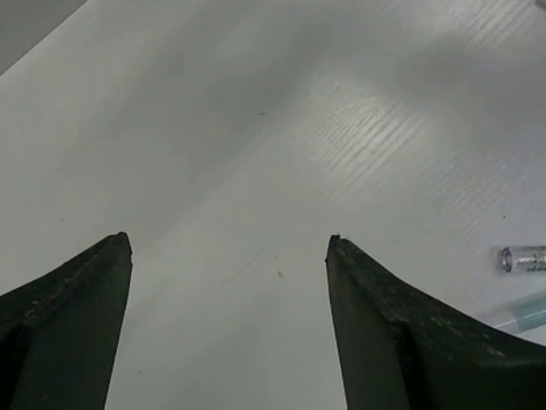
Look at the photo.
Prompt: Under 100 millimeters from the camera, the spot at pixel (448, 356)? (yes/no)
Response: yes

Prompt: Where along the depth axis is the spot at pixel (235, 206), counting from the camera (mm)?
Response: From the viewpoint of this photo, the spot at pixel (235, 206) is 304 millimeters away.

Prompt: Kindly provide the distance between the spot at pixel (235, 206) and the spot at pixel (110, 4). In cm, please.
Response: The distance from the spot at pixel (235, 206) to the spot at pixel (110, 4) is 14.7 centimeters.

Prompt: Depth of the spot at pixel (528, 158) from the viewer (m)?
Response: The distance between the lens and the spot at pixel (528, 158) is 0.298 meters.

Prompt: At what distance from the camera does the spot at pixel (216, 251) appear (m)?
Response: In this image, the depth of the spot at pixel (216, 251) is roughly 0.303 meters.

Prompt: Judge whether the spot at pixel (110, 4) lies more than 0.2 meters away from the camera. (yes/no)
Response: yes

